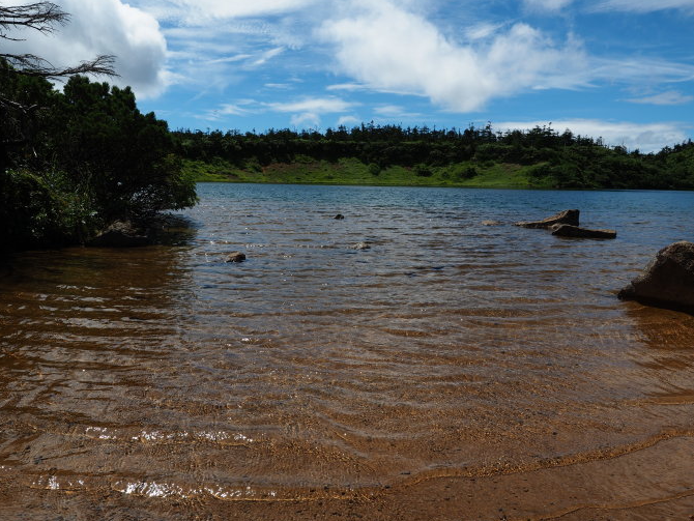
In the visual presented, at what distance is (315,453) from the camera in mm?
4881

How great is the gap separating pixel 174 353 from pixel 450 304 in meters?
6.22

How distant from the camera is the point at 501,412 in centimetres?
583

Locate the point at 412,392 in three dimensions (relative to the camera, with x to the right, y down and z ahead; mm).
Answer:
(872, 1744, 6363)

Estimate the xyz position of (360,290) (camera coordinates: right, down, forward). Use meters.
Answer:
(0.36, 0.78, 12.42)

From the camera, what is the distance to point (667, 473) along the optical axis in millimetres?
4571

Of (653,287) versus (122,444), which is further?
(653,287)

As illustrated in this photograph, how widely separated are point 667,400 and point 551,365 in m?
1.55

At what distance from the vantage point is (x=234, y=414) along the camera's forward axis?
5.62m

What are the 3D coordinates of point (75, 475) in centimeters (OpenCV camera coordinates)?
(-248, 196, 435)

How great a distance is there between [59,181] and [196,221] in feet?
42.6

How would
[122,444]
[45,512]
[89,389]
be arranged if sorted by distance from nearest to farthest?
[45,512]
[122,444]
[89,389]

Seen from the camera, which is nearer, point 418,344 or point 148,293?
point 418,344

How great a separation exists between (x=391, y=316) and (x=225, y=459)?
573 cm

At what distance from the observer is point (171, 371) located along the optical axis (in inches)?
268

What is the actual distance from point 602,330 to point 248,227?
22077 mm

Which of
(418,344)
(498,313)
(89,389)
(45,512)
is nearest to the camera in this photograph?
(45,512)

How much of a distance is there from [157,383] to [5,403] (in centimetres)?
170

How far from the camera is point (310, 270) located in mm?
15055

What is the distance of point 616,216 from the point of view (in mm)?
44913

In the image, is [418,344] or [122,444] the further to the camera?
[418,344]

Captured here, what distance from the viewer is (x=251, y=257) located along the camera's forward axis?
17595 millimetres

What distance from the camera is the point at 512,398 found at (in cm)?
625
